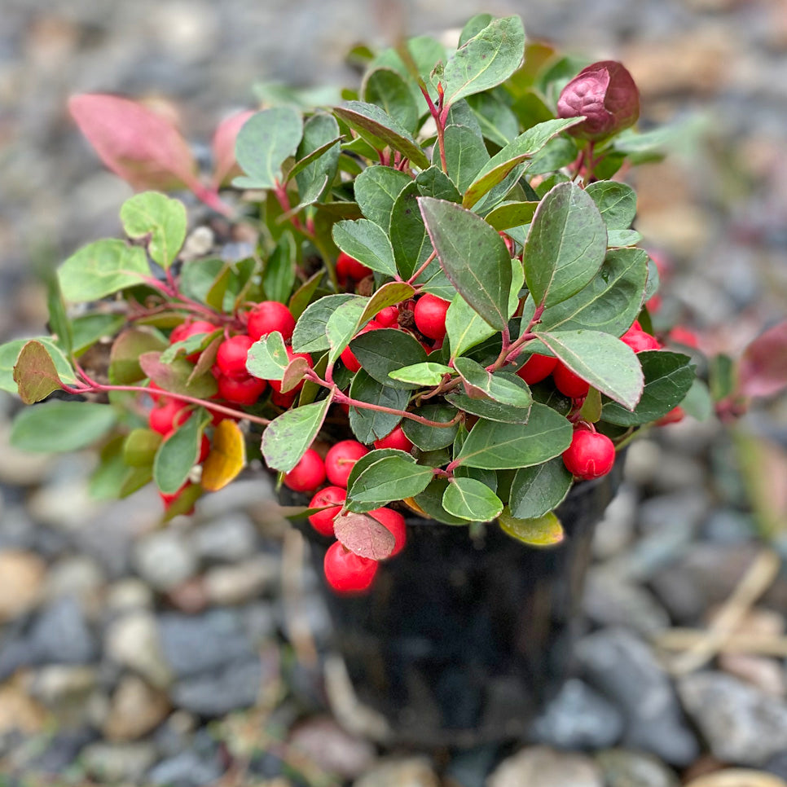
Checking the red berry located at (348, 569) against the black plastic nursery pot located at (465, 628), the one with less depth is the red berry.
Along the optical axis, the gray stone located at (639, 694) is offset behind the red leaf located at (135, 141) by 4.7 inches.
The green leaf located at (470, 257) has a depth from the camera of 12.1 inches.
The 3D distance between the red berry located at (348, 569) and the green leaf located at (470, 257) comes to 3.4 inches.
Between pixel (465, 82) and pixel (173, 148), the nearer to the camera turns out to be pixel (465, 82).
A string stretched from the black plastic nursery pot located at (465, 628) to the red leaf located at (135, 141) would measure 7.5 inches.
